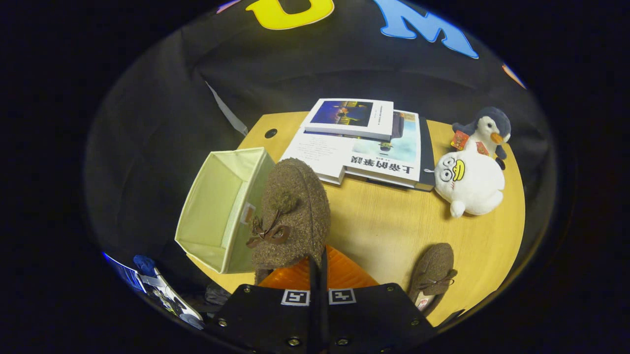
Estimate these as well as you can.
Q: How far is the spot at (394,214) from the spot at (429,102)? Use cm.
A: Somewhere around 46.7 centimetres.
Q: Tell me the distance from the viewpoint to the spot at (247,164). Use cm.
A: 36.8 centimetres, roughly.
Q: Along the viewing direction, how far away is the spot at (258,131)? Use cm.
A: Somewhere near 63.8 centimetres.
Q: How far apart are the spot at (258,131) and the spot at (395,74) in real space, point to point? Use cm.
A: My estimate is 60.3 centimetres.
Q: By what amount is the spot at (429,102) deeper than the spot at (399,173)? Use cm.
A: The spot at (429,102) sits 10.3 centimetres further back.
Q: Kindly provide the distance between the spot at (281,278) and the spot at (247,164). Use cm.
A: About 34.8 centimetres, straight-line.
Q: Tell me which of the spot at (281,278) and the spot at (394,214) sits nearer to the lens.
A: I'd say the spot at (281,278).
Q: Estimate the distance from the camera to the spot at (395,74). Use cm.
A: 36.7 centimetres from the camera.
